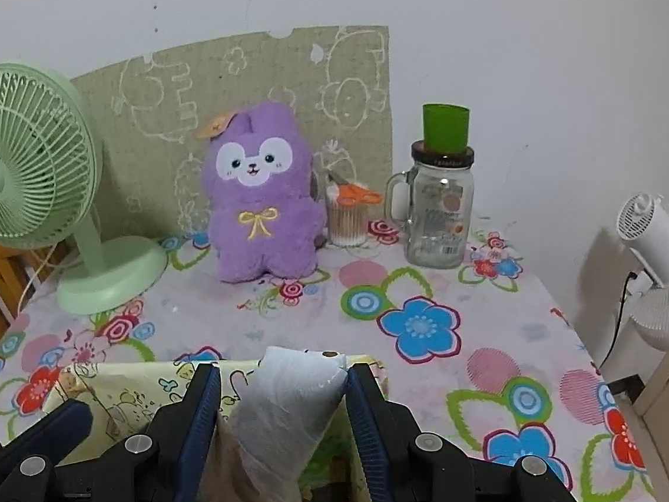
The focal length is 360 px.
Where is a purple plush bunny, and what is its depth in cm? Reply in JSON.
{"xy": [267, 223], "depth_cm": 39.4}
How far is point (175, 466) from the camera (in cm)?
7.1
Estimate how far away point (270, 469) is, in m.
0.12
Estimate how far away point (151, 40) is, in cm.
38.5
